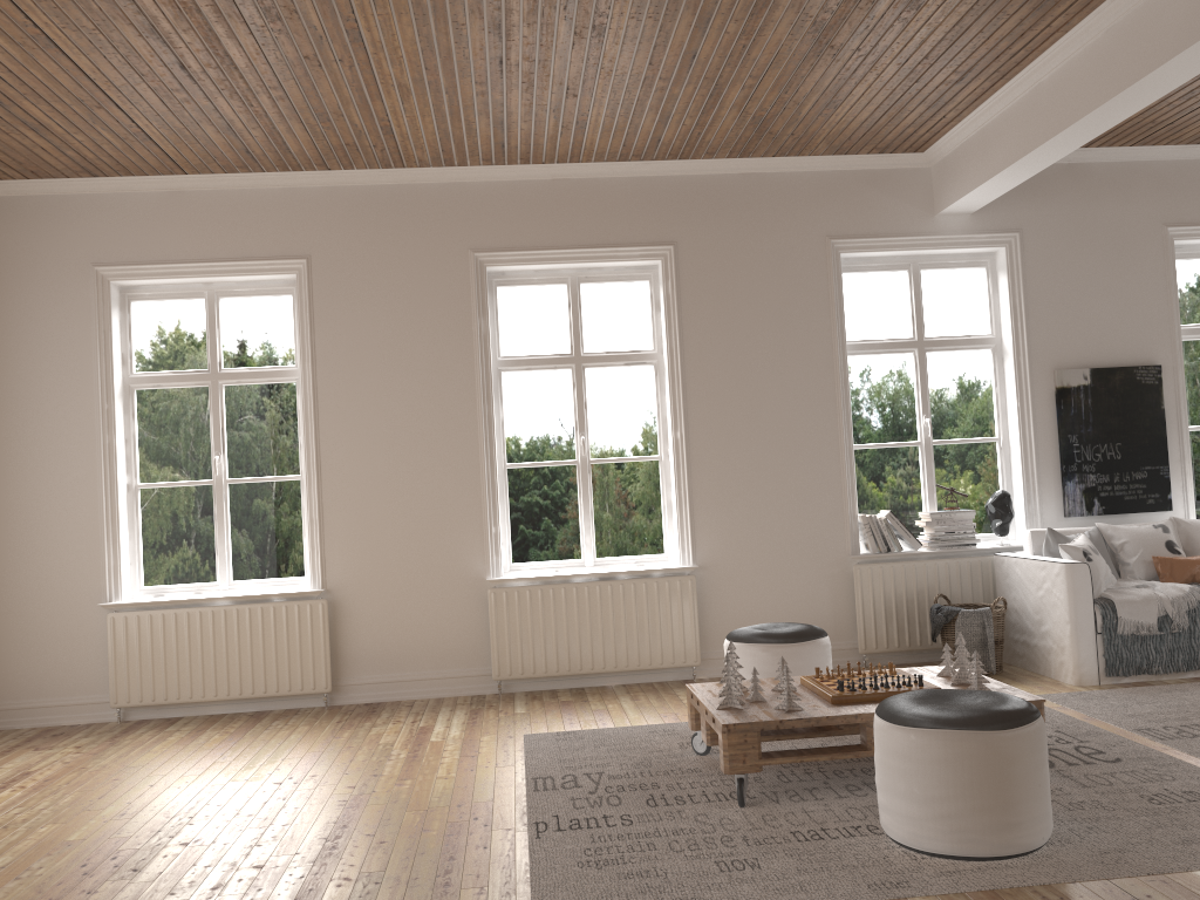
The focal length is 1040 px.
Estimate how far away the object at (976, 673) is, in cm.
394.5
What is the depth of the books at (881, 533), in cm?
635.8
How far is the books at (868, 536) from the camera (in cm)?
636.0
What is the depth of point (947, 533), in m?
6.388
